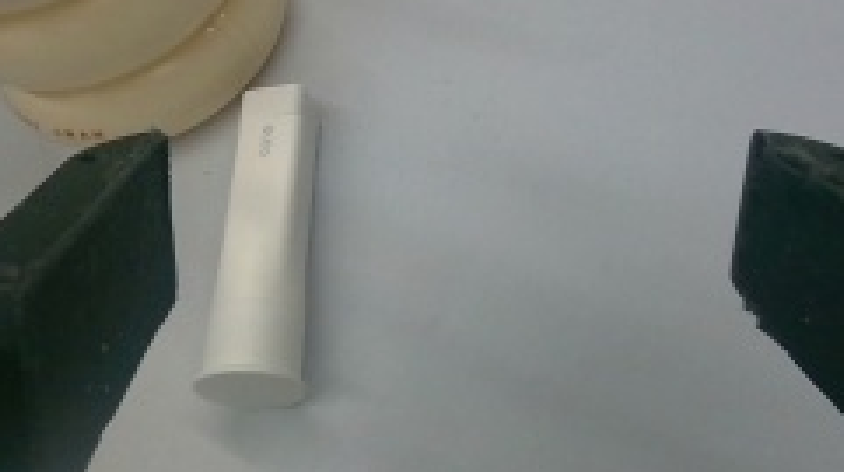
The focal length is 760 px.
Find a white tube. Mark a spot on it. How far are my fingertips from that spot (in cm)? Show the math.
Where the fingertips would meet: at (443, 185), depth: about 11.2 cm
White tube: at (253, 344), depth: about 17.5 cm
Ahead = object depth - fingertip depth = 17.5 - 11.2 = 6.3 cm
Right of the fingertips: about -3.8 cm
Down from the fingertips: about 4.1 cm
Straight-line distance = sqrt(ahead^2 + right^2 + down^2) = sqrt(6.3^2 + (-3.8)^2 + 4.1^2) = 8.4 cm
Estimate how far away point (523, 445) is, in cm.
17.1
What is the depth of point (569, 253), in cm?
19.4
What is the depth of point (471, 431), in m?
0.18
